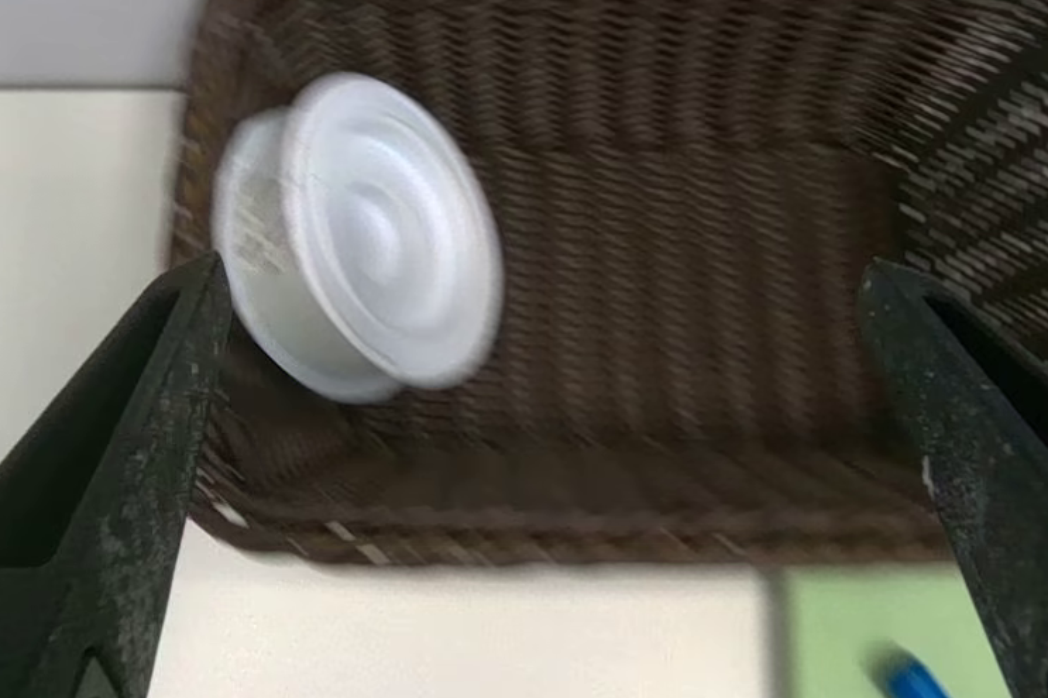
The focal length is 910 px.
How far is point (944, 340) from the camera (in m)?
0.105
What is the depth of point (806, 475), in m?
0.313
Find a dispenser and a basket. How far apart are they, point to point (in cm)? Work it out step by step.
Dispenser: at (360, 231), depth ≈ 31.8 cm
Basket: at (988, 226), depth ≈ 33.2 cm
Difference in the image plane ≈ 22.8 cm
Depth difference = 33.2 - 31.8 = 1.4 cm
Distance = sqrt(difference in the image plane^2 + depth difference^2) = sqrt(22.8^2 + 1.4^2) = 22.8 cm
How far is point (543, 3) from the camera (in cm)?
31.9
